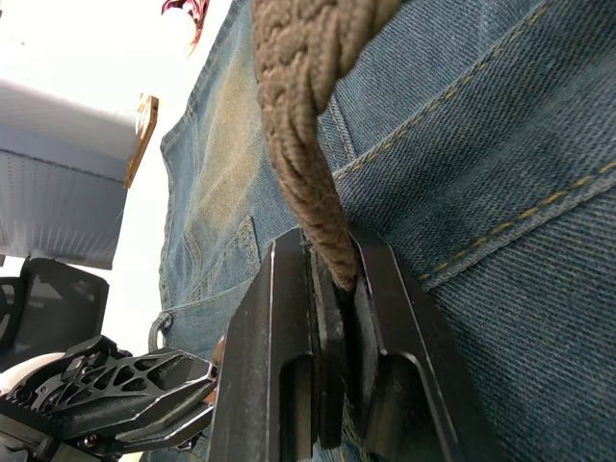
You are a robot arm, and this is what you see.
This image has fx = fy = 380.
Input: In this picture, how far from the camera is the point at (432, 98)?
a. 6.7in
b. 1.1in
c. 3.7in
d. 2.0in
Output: c
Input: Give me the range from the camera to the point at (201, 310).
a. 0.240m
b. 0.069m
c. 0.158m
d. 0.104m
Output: a
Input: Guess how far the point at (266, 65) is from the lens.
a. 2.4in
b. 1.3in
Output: a
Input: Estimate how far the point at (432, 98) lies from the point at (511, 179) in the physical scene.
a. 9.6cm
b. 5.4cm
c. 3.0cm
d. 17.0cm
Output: c
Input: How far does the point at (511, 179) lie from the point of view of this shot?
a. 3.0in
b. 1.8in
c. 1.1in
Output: a
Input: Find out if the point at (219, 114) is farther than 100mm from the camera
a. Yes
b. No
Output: a
